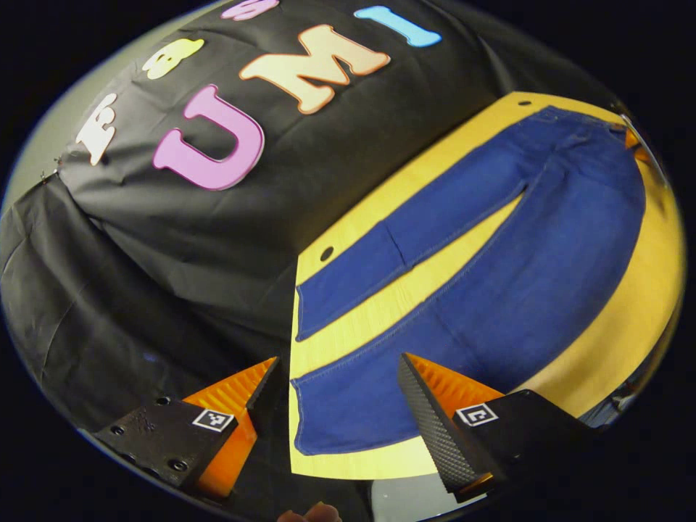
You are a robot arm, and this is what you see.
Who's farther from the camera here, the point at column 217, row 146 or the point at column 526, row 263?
the point at column 217, row 146

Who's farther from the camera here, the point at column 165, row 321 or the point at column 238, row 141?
the point at column 165, row 321

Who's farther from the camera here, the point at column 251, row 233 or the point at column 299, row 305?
the point at column 251, row 233

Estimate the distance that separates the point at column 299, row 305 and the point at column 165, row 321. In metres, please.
0.501 meters

